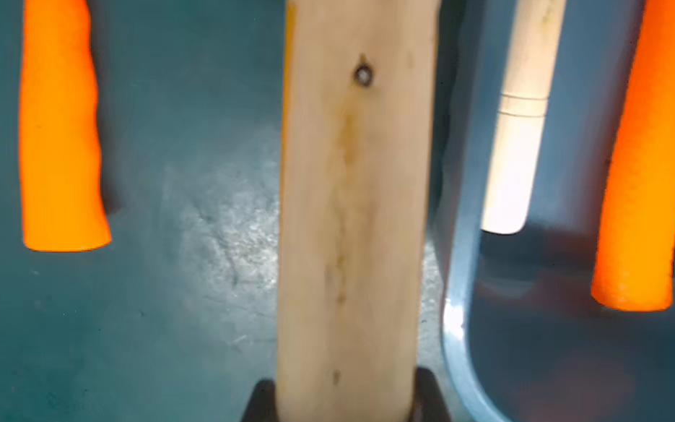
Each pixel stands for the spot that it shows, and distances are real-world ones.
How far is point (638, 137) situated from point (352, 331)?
0.16 metres

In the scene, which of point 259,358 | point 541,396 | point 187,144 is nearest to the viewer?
point 541,396

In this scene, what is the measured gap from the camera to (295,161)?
0.07m

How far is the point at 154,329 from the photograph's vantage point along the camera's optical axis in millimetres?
229

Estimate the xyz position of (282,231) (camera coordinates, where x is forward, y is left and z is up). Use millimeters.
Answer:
(79, 9, -3)

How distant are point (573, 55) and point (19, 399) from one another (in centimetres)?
28.7

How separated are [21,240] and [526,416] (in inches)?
8.20

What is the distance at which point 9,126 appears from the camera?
7.52 inches

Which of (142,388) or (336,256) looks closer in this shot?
(336,256)

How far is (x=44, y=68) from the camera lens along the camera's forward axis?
0.550 ft

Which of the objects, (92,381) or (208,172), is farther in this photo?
(92,381)

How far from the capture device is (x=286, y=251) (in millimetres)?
78

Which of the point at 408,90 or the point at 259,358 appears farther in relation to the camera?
the point at 259,358

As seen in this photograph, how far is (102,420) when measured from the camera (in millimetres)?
245

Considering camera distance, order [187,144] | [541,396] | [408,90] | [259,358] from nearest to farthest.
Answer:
1. [408,90]
2. [541,396]
3. [187,144]
4. [259,358]

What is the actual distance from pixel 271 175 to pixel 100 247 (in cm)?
8.2

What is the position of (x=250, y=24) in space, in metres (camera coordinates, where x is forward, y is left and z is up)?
(0.181, 0.034, 0.068)

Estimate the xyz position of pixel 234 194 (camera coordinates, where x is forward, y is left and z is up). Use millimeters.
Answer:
(206, 44, 8)

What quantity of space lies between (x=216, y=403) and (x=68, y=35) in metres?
0.17

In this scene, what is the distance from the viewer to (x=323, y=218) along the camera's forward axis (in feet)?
0.24

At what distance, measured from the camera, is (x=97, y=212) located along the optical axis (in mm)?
190

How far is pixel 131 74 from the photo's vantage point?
0.19 metres

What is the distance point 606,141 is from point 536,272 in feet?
0.19
